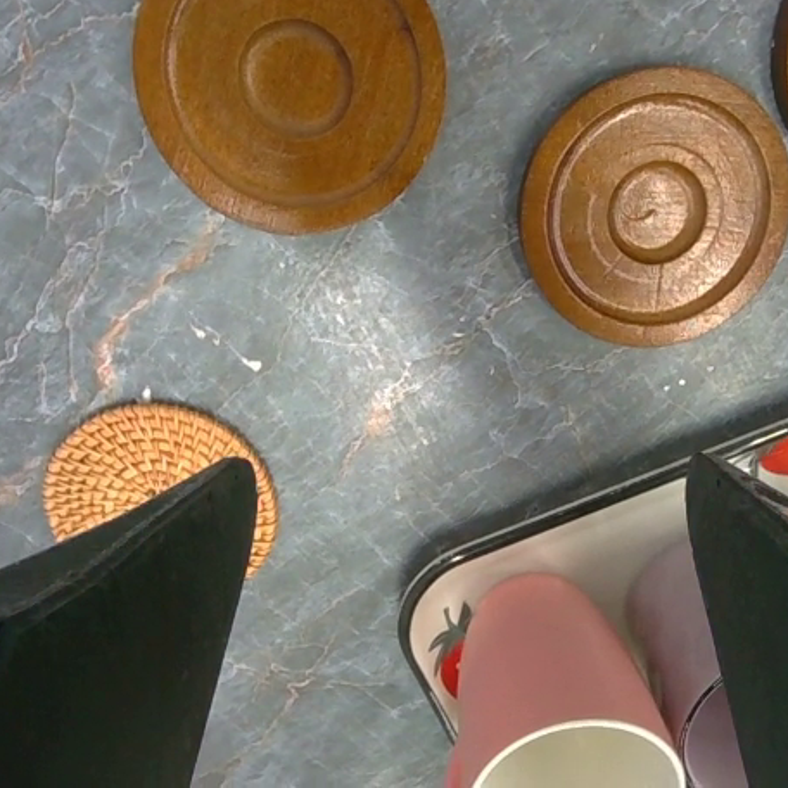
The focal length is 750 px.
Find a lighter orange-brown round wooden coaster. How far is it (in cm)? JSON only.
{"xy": [289, 49], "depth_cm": 26.6}
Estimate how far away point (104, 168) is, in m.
0.277
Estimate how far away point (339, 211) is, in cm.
28.1
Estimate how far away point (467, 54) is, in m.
0.276
